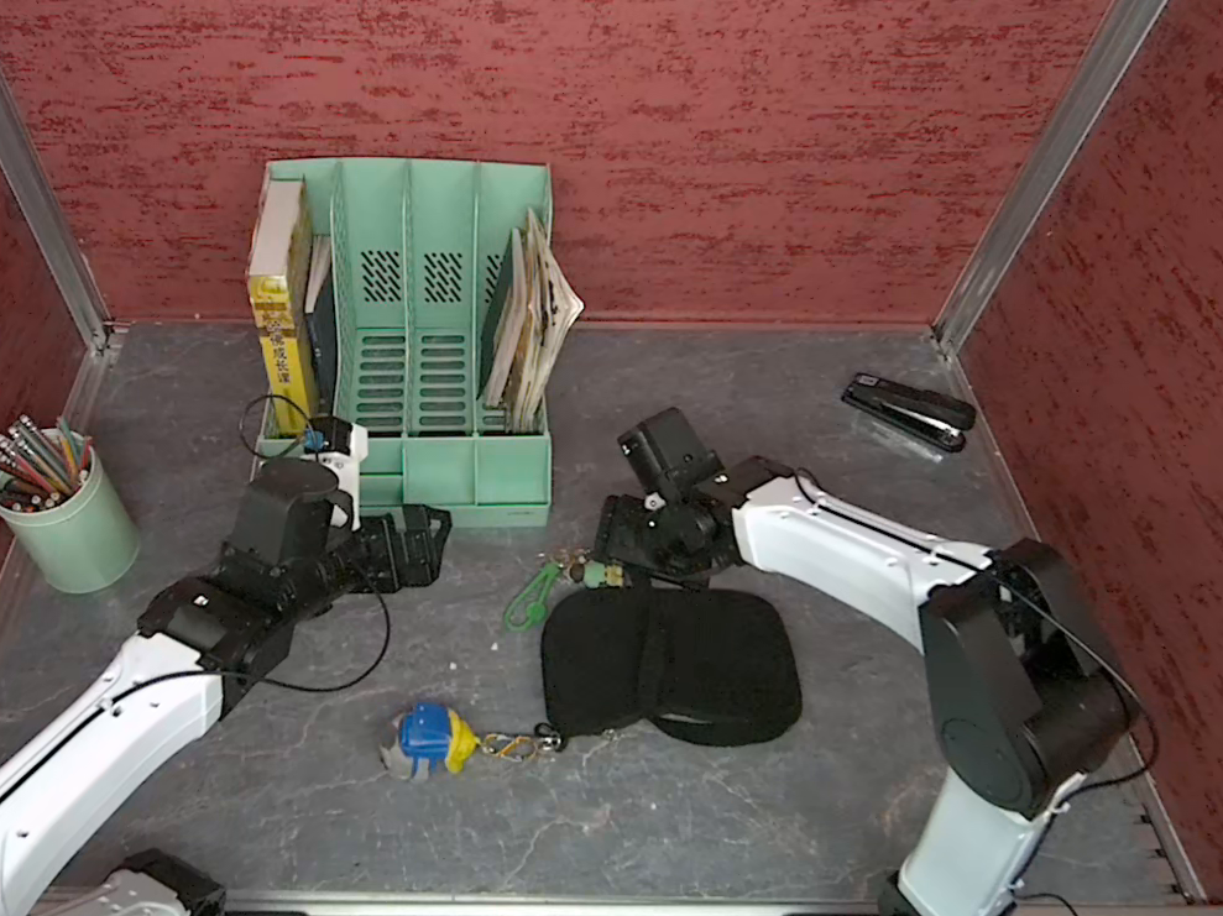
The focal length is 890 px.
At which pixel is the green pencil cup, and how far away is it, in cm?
(59, 507), 86.0 cm
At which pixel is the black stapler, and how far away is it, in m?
(947, 420), 1.091 m
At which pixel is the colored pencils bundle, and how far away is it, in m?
(27, 467), 0.910 m
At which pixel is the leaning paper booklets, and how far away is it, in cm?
(543, 309), 94.9 cm
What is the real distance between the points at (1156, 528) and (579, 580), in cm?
58.2
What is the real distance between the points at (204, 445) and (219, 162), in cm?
34.3
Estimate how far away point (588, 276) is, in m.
1.195
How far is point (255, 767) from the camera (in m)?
0.860
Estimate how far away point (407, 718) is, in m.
0.821
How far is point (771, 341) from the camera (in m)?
1.225
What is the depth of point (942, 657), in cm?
49.8
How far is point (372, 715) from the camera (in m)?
0.894
